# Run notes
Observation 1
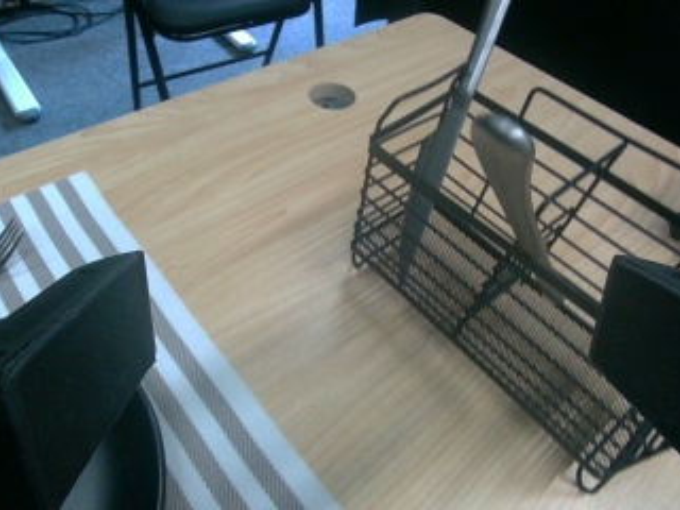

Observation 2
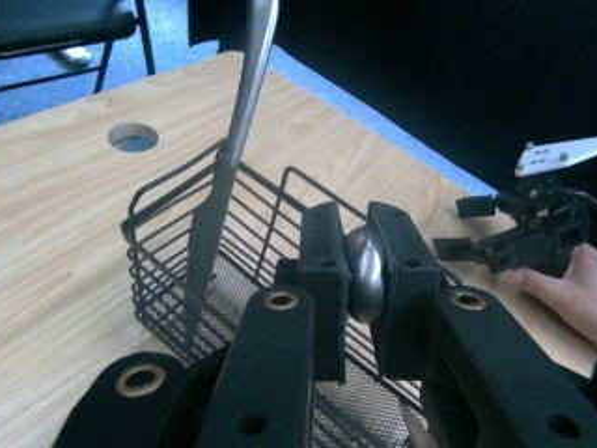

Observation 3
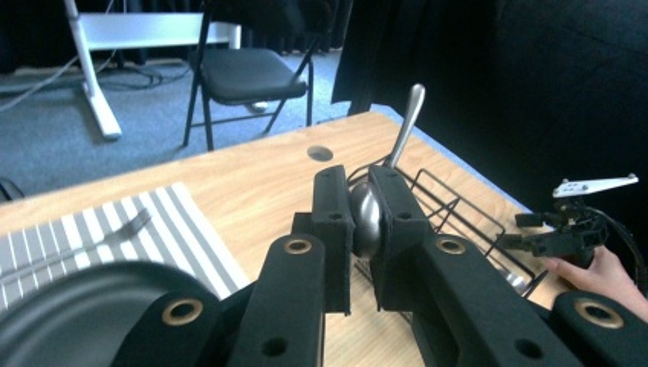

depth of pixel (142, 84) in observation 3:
1882 millimeters.
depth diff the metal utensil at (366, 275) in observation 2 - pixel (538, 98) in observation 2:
-981 millimeters.
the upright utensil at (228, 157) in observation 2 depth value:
242 millimeters.
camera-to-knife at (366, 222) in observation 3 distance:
87 millimeters.
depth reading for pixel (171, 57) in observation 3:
2193 millimeters.
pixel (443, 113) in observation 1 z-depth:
289 millimeters.
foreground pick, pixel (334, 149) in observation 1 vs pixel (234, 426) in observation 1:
Pixel (234, 426) in observation 1.
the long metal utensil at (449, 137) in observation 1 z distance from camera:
280 millimeters.
